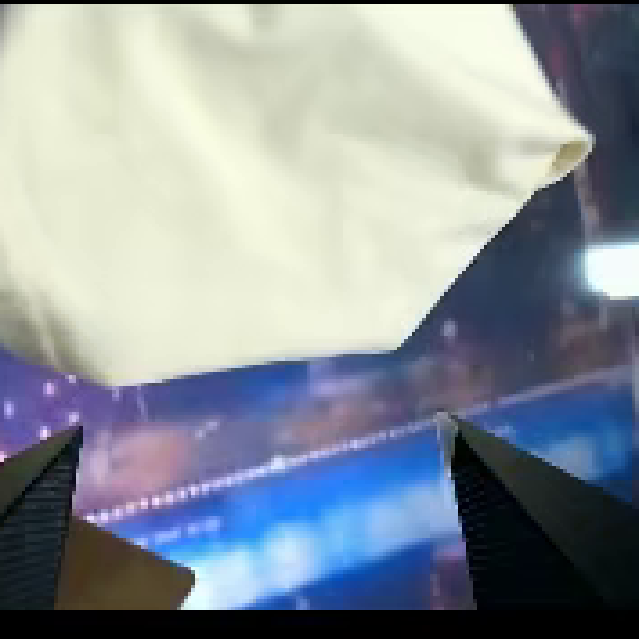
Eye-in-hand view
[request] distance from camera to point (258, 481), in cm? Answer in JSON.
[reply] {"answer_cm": 33.7}
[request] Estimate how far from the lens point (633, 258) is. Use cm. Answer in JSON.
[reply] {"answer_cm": 45.6}
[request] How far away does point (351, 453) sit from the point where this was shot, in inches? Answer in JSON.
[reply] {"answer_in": 14.1}
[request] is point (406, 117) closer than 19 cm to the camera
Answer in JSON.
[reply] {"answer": false}
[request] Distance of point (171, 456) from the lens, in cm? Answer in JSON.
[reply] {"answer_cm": 32.2}
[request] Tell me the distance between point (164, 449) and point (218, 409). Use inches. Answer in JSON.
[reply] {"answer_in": 1.0}
